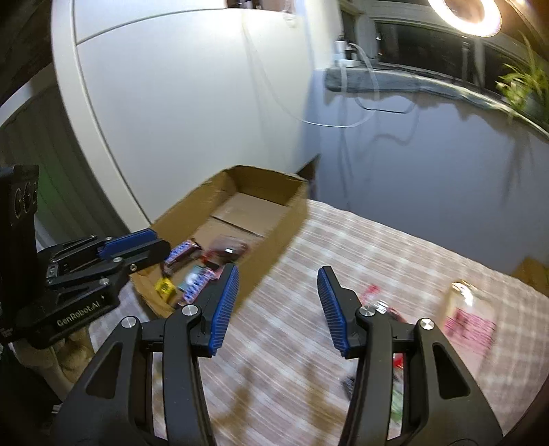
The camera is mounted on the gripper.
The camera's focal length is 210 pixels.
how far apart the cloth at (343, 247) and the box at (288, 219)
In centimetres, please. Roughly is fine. 9 centimetres
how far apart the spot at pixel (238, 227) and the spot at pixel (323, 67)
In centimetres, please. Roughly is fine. 63 centimetres
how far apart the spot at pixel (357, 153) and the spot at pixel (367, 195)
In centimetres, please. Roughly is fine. 17 centimetres
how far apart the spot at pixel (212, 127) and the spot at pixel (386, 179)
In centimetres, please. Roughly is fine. 58 centimetres
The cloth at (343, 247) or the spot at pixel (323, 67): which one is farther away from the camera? The spot at pixel (323, 67)
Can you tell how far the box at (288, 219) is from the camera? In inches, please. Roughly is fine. 11 inches
